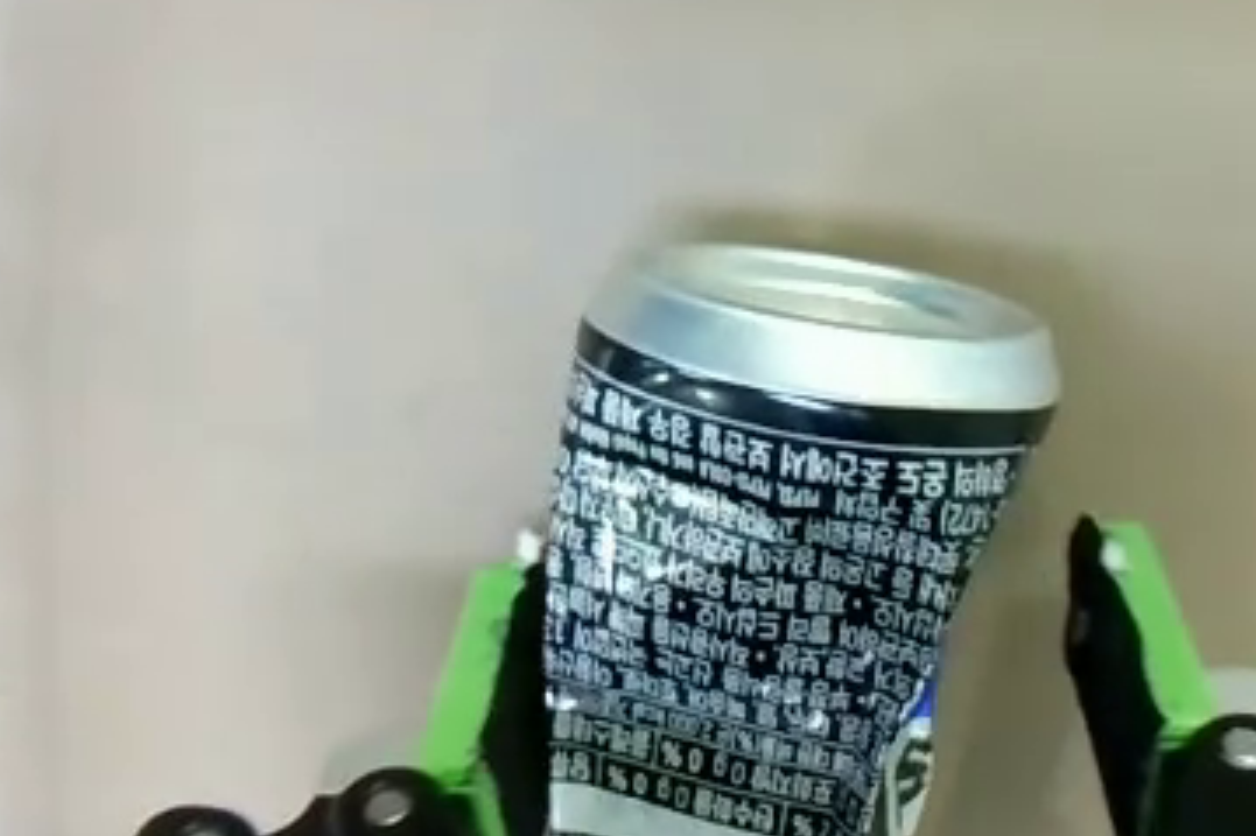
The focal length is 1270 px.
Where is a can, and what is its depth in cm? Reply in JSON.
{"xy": [799, 431], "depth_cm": 11.6}
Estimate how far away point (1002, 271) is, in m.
0.151
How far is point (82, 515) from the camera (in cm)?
15.4
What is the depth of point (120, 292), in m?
0.149
